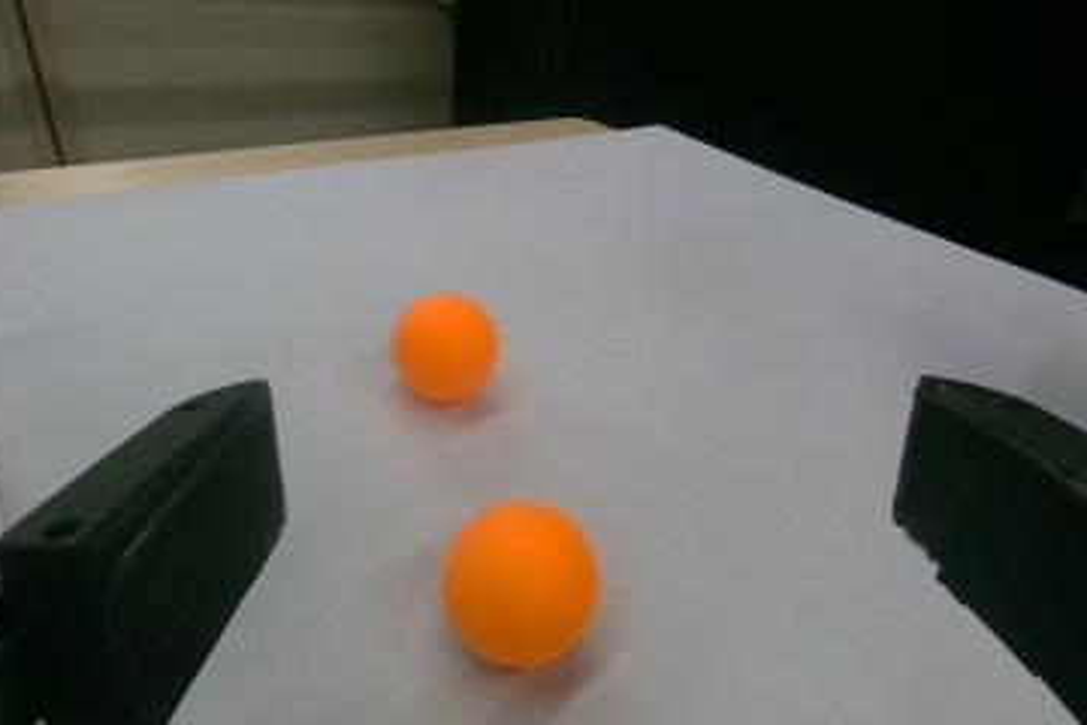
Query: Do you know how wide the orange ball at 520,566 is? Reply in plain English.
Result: Close to 37 mm.
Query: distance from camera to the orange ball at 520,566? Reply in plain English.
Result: It's roughly 152 mm from the lens.
